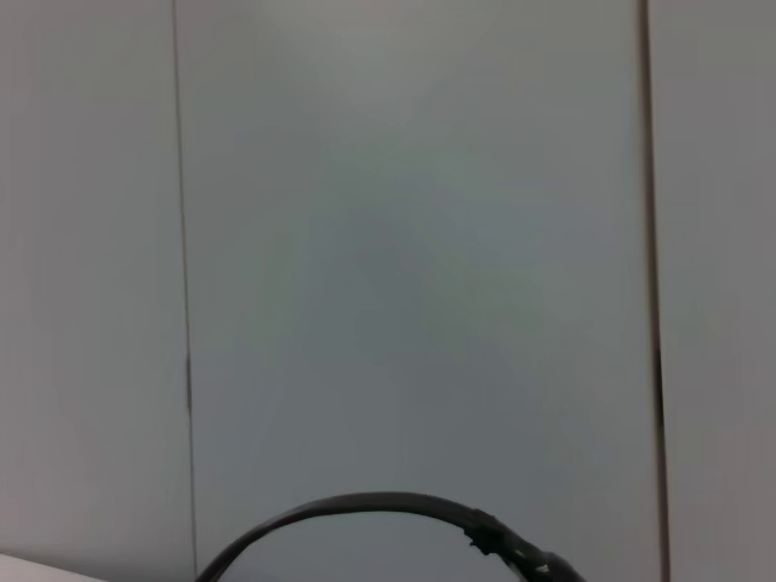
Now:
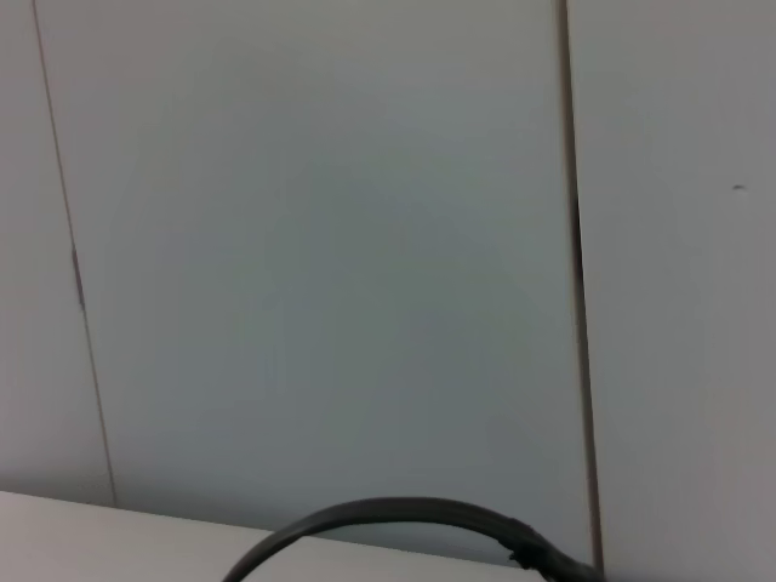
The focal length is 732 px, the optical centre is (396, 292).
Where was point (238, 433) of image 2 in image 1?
[321, 546]
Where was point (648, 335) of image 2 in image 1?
[728, 488]
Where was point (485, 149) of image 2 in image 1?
[573, 299]
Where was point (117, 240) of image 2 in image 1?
[228, 354]
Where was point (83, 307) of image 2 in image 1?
[190, 412]
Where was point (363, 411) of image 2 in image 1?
[443, 536]
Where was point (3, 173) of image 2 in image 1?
[135, 287]
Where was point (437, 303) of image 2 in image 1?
[521, 437]
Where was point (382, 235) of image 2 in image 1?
[472, 369]
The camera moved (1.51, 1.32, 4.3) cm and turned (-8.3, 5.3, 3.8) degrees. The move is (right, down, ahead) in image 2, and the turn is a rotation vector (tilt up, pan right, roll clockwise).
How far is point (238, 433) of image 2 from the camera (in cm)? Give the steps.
In image 1: (321, 546)
Lens distortion: small
With the camera's turn undone = (321, 546) rotated by (8.3, -5.3, -3.8) degrees = (269, 441)
Parallax in x = 269 - 238 = 31 px
Pixels from centre = 269 - 396 = -127 px
Depth = (focal length × move right - pixels from centre × move ahead) / parallax = (732 × 1.51 - (-127) × 4.3) / 31 = (1105.32 - (-546.1)) / 31 = 1651.42 / 31 = 53.3 cm
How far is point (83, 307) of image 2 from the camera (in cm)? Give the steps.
In image 1: (190, 412)
Lens distortion: small
With the camera's turn undone = (190, 412) rotated by (8.3, -5.3, -3.8) degrees = (123, 323)
Parallax in x = 123 - 83 = 40 px
Pixels from centre = 123 - 396 = -273 px
Depth = (focal length × move right - pixels from centre × move ahead) / parallax = (732 × 1.51 - (-273) × 4.3) / 40 = (1105.32 - (-1173.9)) / 40 = 2279.22 / 40 = 57.0 cm
